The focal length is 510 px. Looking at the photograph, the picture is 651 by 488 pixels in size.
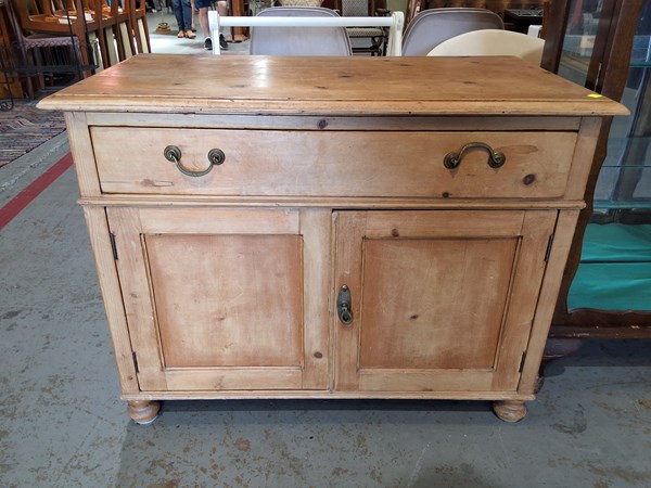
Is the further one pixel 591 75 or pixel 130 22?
pixel 130 22

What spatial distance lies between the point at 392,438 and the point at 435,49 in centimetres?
152

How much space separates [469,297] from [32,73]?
4260 mm

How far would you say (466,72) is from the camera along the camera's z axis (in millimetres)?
1199

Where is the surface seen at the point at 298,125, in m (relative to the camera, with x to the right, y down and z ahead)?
(-0.05, -0.22, 0.95)

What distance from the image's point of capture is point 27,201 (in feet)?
8.14

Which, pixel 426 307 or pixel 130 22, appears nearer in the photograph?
pixel 426 307

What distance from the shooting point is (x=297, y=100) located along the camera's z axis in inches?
36.4

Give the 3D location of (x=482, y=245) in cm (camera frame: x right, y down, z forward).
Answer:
(33, 0, 108)

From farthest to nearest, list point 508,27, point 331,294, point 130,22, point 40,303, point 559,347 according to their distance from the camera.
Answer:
point 130,22
point 508,27
point 40,303
point 559,347
point 331,294

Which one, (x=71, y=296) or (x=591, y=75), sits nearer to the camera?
(x=591, y=75)

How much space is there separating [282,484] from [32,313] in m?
1.06

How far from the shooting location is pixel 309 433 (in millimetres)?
1268

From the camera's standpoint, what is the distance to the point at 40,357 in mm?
1488

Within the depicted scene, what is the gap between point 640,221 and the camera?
160 cm

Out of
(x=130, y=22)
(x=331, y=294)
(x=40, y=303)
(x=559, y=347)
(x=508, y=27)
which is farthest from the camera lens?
(x=130, y=22)

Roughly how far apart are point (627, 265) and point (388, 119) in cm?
100

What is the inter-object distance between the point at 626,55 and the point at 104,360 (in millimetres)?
1519

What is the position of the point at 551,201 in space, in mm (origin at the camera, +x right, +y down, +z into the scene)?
(454, -86, 1029)

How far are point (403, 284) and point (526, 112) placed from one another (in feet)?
1.39

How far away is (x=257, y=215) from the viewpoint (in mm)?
1026

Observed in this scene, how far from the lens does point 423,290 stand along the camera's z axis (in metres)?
1.12

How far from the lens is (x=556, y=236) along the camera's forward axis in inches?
42.1
